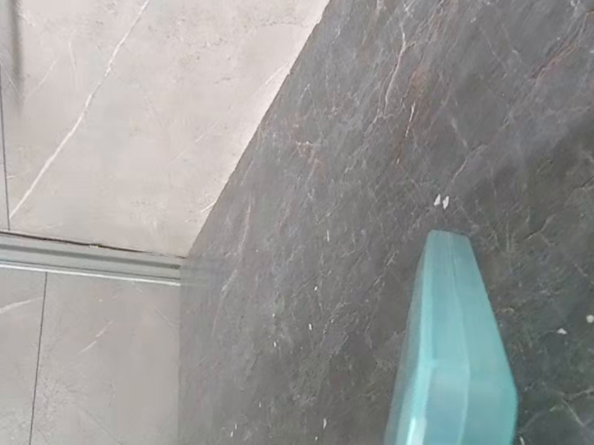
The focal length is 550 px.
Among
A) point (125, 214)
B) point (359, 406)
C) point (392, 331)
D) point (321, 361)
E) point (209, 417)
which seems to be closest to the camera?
point (392, 331)

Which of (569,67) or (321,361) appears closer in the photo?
(569,67)

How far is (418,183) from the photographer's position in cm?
29.9

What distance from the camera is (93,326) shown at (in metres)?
0.88

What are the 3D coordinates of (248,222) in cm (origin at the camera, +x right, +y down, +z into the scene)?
(-4.3, 0.4, 57.7)

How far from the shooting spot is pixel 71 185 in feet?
2.48

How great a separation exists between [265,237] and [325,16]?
7.26 inches

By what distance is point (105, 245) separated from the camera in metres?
0.89

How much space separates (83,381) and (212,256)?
299 mm

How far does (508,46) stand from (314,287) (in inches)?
8.58

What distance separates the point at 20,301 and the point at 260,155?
48.2 centimetres

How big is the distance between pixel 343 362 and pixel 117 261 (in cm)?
61.9

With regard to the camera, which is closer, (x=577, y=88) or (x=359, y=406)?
(x=577, y=88)

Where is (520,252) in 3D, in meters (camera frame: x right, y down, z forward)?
(0.094, 0.011, 0.218)

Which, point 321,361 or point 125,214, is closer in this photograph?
point 321,361

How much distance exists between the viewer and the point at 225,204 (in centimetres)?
66.9

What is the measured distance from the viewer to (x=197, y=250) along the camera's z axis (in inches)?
30.93

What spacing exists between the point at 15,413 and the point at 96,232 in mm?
248

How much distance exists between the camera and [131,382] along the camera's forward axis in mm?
858

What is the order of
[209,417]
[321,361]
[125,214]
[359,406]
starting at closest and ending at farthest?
[359,406]
[321,361]
[209,417]
[125,214]

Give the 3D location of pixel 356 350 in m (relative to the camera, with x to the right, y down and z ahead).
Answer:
(0.039, 0.075, 0.337)

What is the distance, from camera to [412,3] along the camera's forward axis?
0.33m

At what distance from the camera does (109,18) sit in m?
0.52
